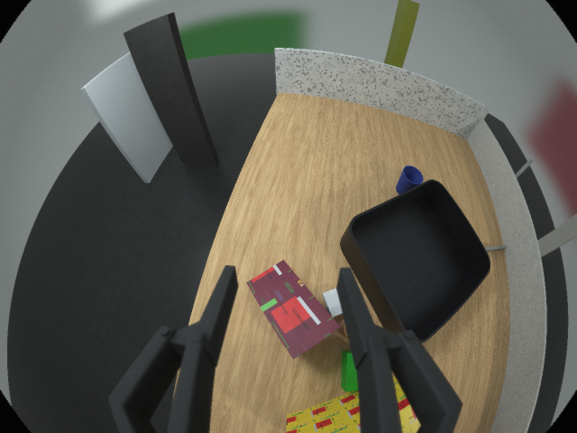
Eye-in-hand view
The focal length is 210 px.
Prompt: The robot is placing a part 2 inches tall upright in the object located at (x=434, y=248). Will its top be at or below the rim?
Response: Yes.

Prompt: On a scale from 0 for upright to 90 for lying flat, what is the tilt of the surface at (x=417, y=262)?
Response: 90°.

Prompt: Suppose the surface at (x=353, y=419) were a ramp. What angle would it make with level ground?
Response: 90°.

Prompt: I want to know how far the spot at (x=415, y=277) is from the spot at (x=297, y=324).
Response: 13 inches.

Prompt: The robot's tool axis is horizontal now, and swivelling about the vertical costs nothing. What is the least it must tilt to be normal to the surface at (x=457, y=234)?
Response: 1°.

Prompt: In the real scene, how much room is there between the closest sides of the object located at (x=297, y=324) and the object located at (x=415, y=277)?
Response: 4 inches.

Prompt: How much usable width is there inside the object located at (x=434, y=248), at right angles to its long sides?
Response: 12 inches.

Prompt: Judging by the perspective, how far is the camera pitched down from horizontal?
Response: 62°.

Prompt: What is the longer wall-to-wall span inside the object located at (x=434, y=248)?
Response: 14 inches.

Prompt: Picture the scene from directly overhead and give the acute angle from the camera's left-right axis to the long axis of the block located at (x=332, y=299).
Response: 71°.

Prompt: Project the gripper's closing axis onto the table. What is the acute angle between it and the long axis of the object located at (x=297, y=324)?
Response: 55°.

